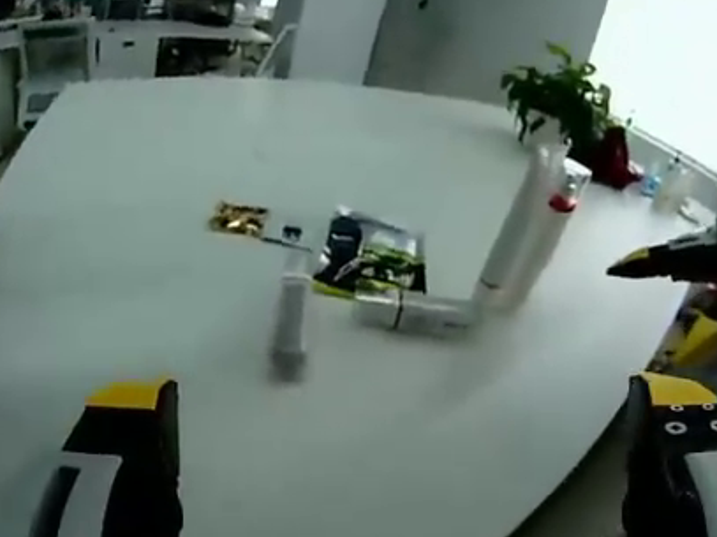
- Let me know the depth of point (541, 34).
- Around 215.8 cm.
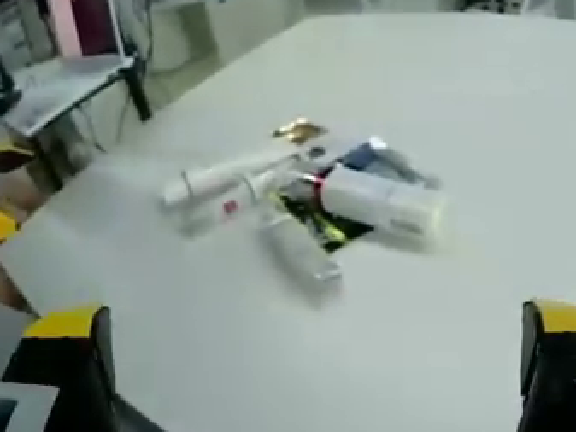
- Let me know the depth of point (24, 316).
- Around 32.5 cm.
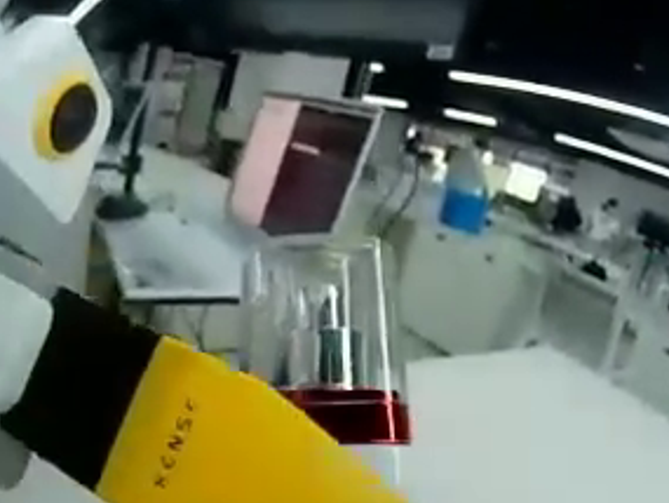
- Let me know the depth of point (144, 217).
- Around 78.2 cm.
